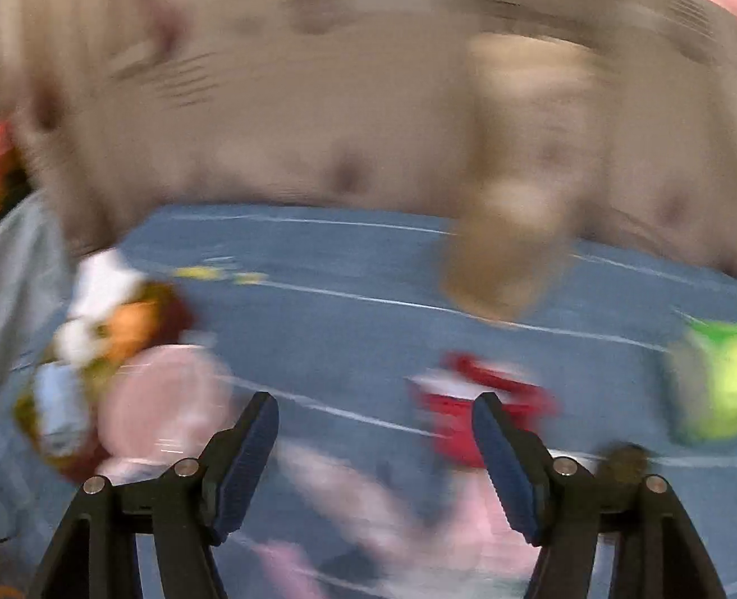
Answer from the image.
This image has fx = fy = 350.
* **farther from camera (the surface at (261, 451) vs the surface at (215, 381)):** the surface at (215, 381)
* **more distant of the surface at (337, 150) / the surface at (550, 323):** the surface at (337, 150)
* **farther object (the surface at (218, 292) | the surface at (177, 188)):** the surface at (177, 188)
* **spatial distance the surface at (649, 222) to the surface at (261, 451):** 48.9cm
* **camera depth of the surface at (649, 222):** 33.2cm
